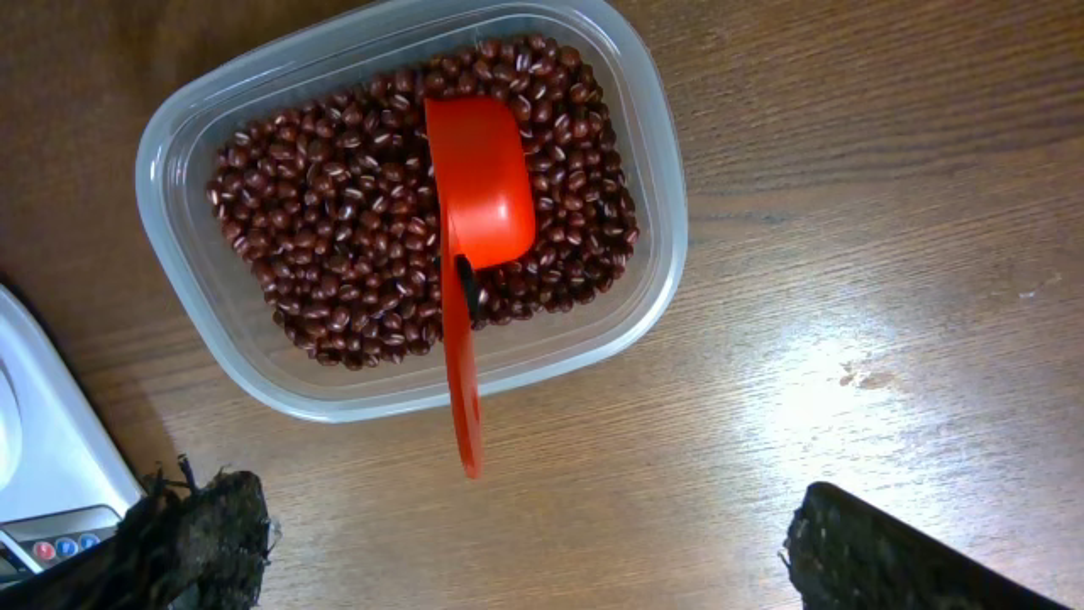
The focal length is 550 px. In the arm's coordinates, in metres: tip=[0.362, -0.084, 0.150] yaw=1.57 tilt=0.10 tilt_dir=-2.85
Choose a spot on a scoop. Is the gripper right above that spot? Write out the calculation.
Scoop: pixel (476, 149)
Spot straight below the gripper: (548, 303)
Error right in the image ≈ -0.021 m
Error up in the image ≈ 0.054 m
Image right, in the arm's axes = (cos(yaw), sin(yaw)) = (cos(1.57), sin(1.57)) = (0.001, 1.000)
Image up, in the arm's axes = (-sin(yaw), cos(yaw)) = (-1.000, 0.001)
Move = error right × image right + error up × image up = -0.021 × (0.001, 1.000) + 0.054 × (-1.000, 0.001) = (-0.054, -0.021) m
Goal = tip + move = (0.362, -0.084) + (-0.054, -0.021) = (0.308, -0.105) m
Distance to move = √((-0.054)² + (-0.021)²) = 0.058 m
Lined up (within 0.02 m)? 0.058 ≥ 0.02, so no
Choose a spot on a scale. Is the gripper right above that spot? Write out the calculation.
Scale: pixel (70, 485)
Spot straight below the gripper: (548, 303)
Error right in the image ≈ -0.238 m
Error up in the image ≈ -0.111 m
Image right, in the arm's axes = (cos(yaw), sin(yaw)) = (cos(1.57), sin(1.57)) = (0.001, 1.000)
Image up, in the arm's axes = (-sin(yaw), cos(yaw)) = (-1.000, 0.001)
Move = error right × image right + error up × image up = -0.238 × (0.001, 1.000) + (-0.111) × (-1.000, 0.001) = (0.111, -0.238) m
Goal = tip + move = (0.362, -0.084) + (0.111, -0.238) = (0.473, -0.322) m
Distance to move = √(0.111² + (-0.238)²) = 0.263 m
Lined up (within 0.02 m)? 0.263 ≥ 0.02, so no
